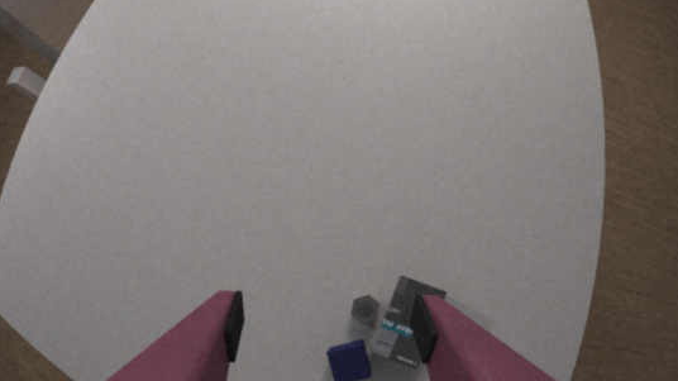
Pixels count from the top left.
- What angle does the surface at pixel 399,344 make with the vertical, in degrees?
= 90
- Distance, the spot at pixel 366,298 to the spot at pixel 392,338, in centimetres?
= 5
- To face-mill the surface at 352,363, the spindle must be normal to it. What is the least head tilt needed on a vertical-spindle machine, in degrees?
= 0
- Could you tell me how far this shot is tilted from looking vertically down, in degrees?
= 18
